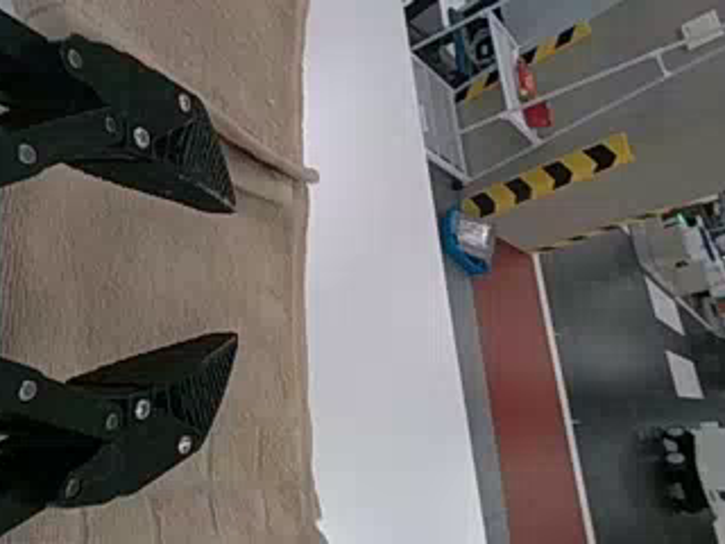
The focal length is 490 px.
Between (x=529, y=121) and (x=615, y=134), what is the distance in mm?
358

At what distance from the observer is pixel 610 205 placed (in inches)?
92.55

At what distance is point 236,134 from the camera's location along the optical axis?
0.974 ft

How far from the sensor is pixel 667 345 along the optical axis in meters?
5.831

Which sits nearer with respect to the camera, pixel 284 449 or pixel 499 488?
pixel 284 449

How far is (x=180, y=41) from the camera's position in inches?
12.07

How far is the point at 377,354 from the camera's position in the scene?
37.6cm

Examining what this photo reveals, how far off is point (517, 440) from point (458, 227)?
3.300 feet

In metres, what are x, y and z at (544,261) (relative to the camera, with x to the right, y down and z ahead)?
(1.211, -0.067, 3.163)

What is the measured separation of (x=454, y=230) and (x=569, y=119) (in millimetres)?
710

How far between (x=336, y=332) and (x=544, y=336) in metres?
2.707

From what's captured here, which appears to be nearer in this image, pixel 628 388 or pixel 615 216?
pixel 615 216

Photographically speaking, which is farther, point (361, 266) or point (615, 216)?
point (615, 216)

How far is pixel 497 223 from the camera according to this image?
8.221 feet

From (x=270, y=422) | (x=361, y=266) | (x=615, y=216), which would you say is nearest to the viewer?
(x=270, y=422)

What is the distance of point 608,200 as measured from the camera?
231.6 centimetres

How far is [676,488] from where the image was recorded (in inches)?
165.26

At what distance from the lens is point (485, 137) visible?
92.12 inches

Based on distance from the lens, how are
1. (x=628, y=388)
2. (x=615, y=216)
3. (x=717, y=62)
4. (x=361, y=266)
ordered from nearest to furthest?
(x=361, y=266)
(x=717, y=62)
(x=615, y=216)
(x=628, y=388)

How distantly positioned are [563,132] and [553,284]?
1.387 m

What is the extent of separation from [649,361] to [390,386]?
5.398m

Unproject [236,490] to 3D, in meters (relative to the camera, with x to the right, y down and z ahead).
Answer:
(-0.063, 0.110, 0.254)

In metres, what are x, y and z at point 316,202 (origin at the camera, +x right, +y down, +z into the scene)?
(-0.034, -0.053, 0.379)
